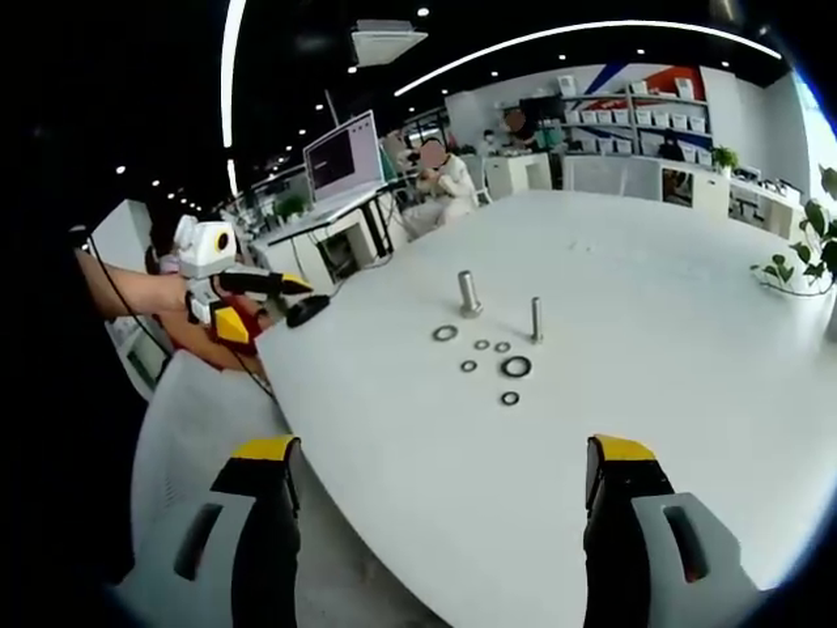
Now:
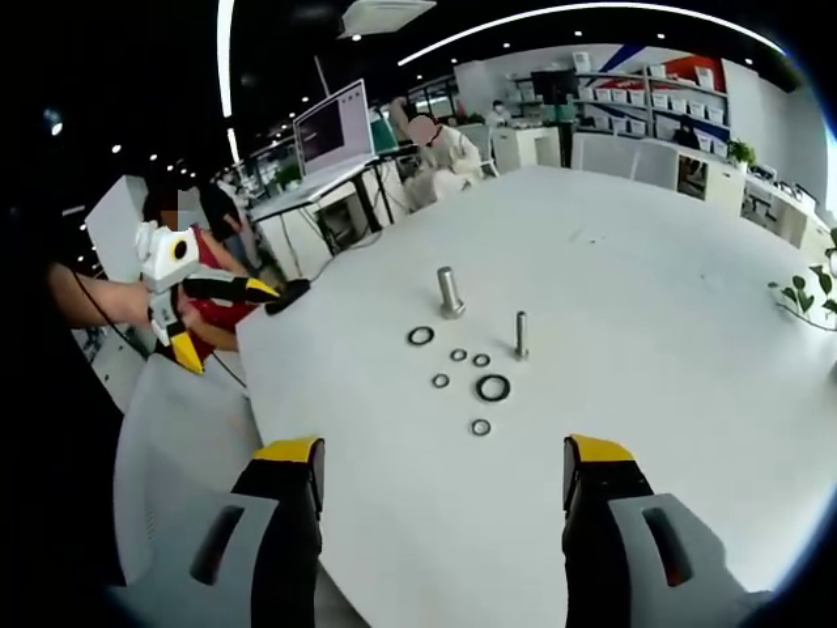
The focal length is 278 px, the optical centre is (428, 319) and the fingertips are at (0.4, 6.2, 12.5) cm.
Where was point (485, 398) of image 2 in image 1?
[510, 375]
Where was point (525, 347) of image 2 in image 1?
[540, 332]
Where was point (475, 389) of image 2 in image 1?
[500, 369]
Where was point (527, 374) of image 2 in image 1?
[546, 354]
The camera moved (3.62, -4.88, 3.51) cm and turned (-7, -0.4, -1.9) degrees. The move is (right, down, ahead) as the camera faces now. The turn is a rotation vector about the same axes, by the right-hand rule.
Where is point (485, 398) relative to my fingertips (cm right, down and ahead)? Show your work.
Match in image 1: (510, 375)
Lens distortion: small
With the camera's turn undone = (510, 375) rotated by (7, 0.4, 1.9) degrees = (509, 343)
Shift in y = 343 - 398 = -55 px
Pixels from centre = 343 - 319 = 24 px
Depth = (focal length × move down - pixels from centre × move ahead) / shift = (278 × (-4.88) - 24 × 3.51) / (-55) = (-1356.64 - 84.24) / (-55) = -1440.88 / (-55) = 26.2 cm
Right of the camera ≈ 5.6 cm
Down from the camera ≈ 7.8 cm
Offset = (right, down, depth) - fingertips = (5.6, 7.8, 26.2) - (0.4, 6.2, 12.5) = (5.2, 1.6, 13.7) cm
If I closed now, would that point be between the fingertips? no
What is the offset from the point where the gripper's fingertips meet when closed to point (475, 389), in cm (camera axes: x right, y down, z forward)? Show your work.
Match in image 1: (500, 369)
Lens distortion: small
With the camera's turn undone = (500, 369) rotated by (7, 0.4, 1.9) degrees = (500, 337)
Shift in y = 337 - 389 = -52 px
Pixels from centre = 337 - 319 = 18 px
Depth = (focal length × move down - pixels from centre × move ahead) / shift = (278 × (-4.88) - 18 × 3.51) / (-52) = (-1356.64 - 63.18) / (-52) = -1419.82 / (-52) = 27.3 cm
Right of the camera ≈ 4.8 cm
Down from the camera ≈ 7.0 cm
Offset = (right, down, depth) - fingertips = (4.8, 7.0, 27.3) - (0.4, 6.2, 12.5) = (4.4, 0.8, 14.8) cm
If I closed now, would that point be between the fingertips? no
